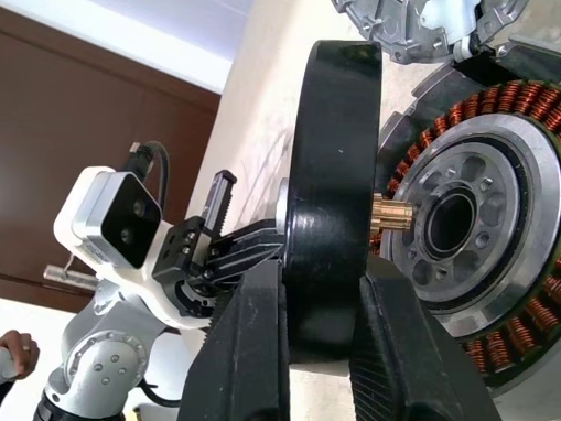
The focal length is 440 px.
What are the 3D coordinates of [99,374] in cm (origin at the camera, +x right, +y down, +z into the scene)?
(-12.1, 11.0, 28.6)

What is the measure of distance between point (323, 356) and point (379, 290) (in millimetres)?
20

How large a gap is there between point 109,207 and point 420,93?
0.511 feet

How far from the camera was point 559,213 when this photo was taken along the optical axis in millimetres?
114

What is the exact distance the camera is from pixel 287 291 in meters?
0.080

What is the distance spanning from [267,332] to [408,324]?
22mm

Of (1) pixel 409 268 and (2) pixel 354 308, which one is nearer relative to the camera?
(2) pixel 354 308

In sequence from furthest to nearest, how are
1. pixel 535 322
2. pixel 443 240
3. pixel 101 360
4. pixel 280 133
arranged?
pixel 280 133
pixel 101 360
pixel 443 240
pixel 535 322

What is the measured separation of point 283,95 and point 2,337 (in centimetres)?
79.3

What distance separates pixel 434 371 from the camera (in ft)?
0.202

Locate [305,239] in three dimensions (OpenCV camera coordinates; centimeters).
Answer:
(0.5, 0.5, 8.0)

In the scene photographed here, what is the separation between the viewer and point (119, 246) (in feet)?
0.757

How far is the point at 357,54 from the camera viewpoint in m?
0.098

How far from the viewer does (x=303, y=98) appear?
8.9 cm

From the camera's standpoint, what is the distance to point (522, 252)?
119 mm

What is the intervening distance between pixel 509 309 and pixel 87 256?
0.208 m

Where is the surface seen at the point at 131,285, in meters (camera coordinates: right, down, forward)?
(-0.087, 0.044, 0.254)

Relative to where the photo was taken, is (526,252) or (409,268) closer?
(526,252)

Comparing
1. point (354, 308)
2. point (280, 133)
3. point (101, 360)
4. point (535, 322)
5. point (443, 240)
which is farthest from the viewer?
point (280, 133)

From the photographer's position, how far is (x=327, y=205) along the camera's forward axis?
81mm

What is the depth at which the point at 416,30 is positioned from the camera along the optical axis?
146 mm

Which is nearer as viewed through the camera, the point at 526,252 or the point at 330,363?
the point at 330,363

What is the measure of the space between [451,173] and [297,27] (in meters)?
0.403
